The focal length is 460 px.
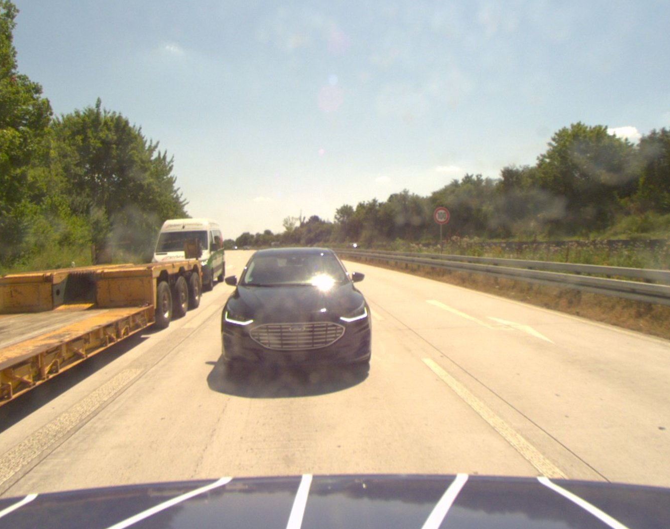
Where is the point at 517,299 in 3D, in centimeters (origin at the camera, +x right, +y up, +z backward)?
(450, -85, -1181)

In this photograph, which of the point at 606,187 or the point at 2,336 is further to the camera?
the point at 606,187

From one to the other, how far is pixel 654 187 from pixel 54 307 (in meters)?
34.6

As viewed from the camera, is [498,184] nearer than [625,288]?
No

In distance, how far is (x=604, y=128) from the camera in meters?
36.0

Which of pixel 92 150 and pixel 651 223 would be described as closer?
pixel 651 223

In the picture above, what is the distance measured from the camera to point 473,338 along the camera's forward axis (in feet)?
25.3

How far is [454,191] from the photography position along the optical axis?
5636 centimetres

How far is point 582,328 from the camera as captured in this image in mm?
8465

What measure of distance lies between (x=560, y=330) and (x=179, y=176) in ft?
141

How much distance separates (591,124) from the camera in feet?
128

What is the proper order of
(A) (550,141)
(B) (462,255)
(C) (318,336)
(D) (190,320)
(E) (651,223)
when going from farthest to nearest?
(A) (550,141), (E) (651,223), (B) (462,255), (D) (190,320), (C) (318,336)

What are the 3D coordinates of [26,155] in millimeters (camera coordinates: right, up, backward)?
(-11050, 3876, -15539)

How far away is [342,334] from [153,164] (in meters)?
40.7

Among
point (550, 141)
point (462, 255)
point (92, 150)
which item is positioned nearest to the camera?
point (462, 255)

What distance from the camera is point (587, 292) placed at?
9.52m

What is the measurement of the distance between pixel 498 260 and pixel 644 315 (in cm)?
803

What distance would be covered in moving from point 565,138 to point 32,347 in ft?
138

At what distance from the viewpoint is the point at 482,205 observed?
50979mm

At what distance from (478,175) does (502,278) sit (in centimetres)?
5084

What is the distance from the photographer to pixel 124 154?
3540 centimetres

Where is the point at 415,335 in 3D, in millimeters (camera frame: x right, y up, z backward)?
(1353, -1210, -8098)

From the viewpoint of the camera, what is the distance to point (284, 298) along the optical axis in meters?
5.92
